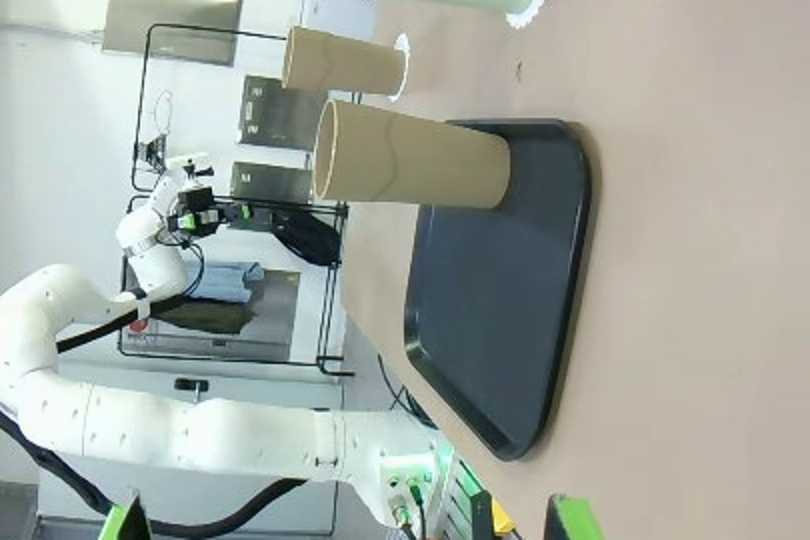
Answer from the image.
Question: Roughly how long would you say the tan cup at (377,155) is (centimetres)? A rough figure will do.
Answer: around 17 centimetres

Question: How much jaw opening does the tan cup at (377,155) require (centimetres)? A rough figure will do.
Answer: around 7 centimetres

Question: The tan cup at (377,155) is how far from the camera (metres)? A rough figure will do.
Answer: around 0.56 metres

